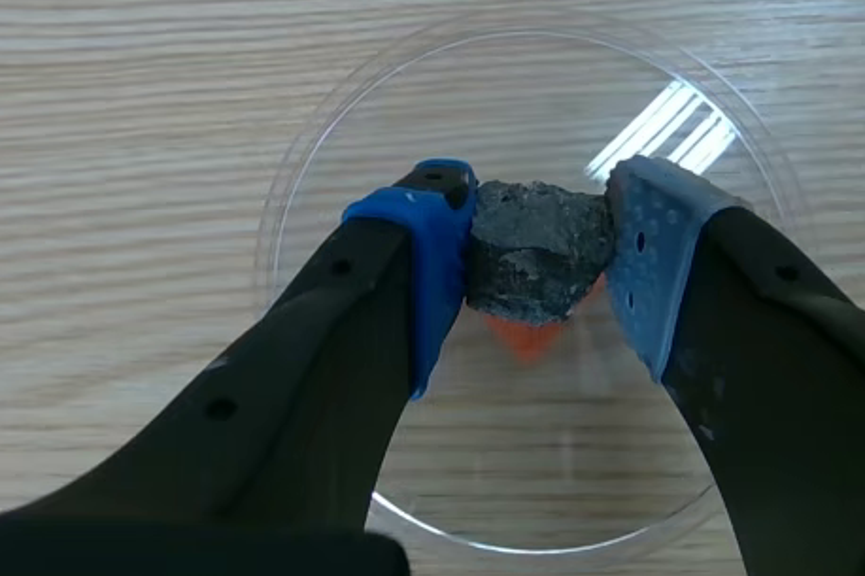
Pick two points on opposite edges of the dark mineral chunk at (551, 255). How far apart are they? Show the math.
Real size ≈ 2.5 cm
Edges: (469, 240), (604, 266)
Apparent size = sqrt((604 - 469)^2 + (266 - 240)^2) = 137 px
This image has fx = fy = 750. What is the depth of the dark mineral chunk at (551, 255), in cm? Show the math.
Distance = focal length * real size / apparent size = 750 * 2.5 / 137 = 13.7 cm
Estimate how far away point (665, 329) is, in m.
0.12
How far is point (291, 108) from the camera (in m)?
0.14
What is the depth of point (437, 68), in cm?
14.2
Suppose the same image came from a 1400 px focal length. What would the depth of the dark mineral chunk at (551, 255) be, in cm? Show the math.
Distance = focal length * real size / apparent size = 1400 * 2.5 / 137 = 25.5 cm
